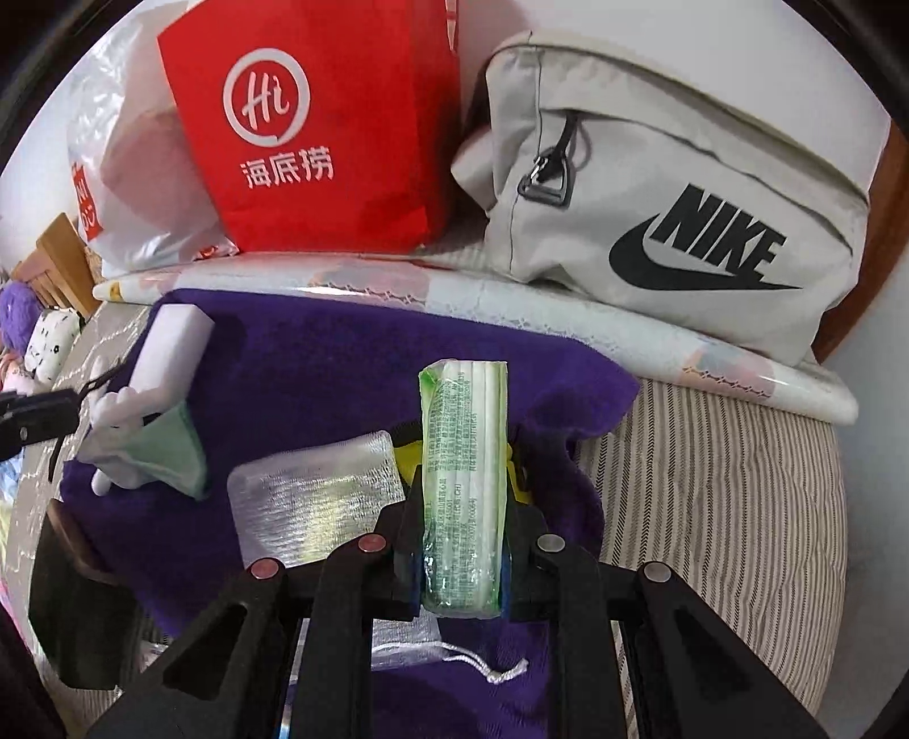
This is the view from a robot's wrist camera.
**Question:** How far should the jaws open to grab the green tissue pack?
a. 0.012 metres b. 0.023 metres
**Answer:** b

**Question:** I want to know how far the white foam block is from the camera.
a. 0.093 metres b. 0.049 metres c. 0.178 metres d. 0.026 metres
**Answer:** c

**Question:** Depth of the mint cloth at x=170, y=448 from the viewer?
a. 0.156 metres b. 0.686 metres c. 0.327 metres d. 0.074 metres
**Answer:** a

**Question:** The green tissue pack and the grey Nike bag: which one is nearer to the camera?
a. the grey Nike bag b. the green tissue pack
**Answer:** b

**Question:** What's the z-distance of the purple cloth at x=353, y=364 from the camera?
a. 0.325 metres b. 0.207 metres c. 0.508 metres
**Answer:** b

